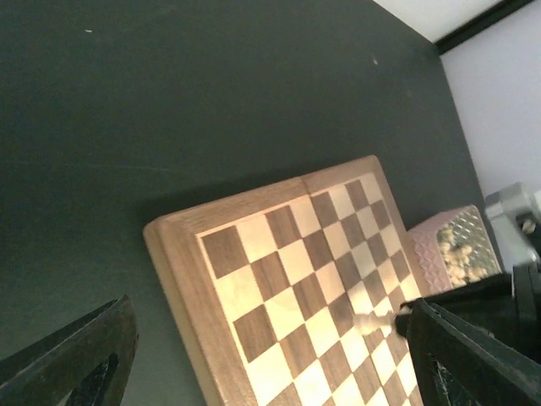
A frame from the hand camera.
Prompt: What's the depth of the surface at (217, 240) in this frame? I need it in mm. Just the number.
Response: 232

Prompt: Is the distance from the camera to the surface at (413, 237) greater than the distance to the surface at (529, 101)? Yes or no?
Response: No

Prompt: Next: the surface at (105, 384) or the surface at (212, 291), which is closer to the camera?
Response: surface at (105, 384)

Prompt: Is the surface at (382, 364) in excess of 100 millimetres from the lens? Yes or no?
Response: Yes

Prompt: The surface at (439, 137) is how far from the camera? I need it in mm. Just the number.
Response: 619

